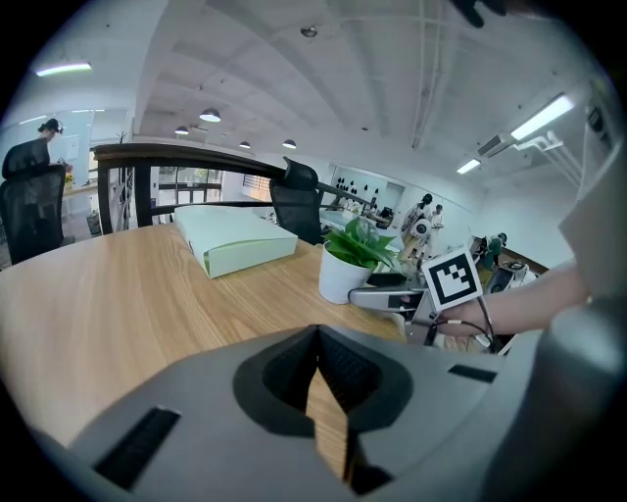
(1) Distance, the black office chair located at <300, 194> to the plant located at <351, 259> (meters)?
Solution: Straight line: 0.773 meters.
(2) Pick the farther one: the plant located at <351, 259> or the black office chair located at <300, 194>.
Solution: My answer is the black office chair.
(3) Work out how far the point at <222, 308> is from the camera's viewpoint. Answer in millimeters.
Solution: Somewhere near 192 millimeters.
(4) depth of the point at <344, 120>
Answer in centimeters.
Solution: Estimated at 381.0 centimeters.
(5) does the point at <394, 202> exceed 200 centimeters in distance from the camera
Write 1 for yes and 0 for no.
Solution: 1
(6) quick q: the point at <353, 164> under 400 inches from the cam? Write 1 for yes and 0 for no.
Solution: 1
